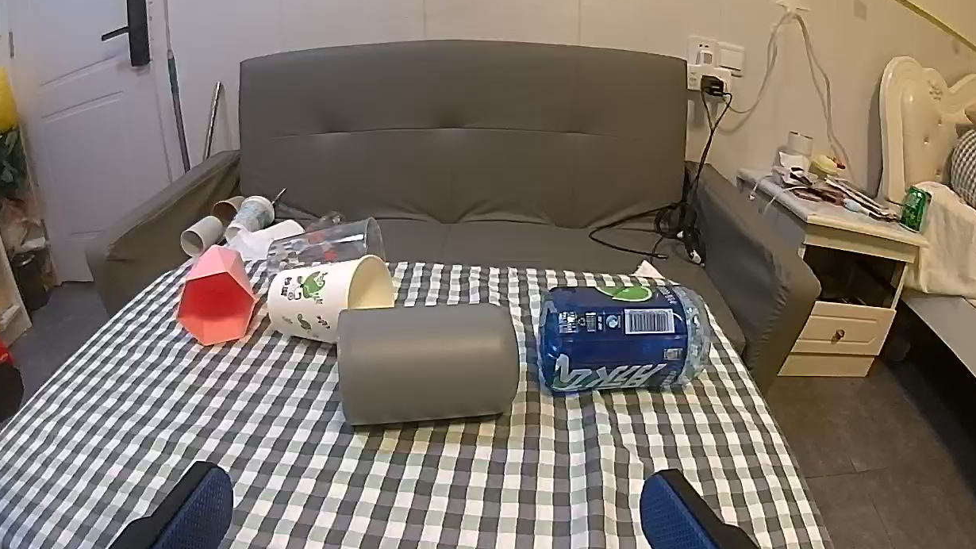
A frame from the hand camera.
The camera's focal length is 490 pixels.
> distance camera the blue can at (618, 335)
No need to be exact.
Around 29 centimeters.
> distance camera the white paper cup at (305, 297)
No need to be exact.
Around 35 centimeters.
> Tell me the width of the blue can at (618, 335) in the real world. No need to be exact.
Probably around 7 centimeters.
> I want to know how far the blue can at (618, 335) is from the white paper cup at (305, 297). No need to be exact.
Best guess: 22 centimeters.
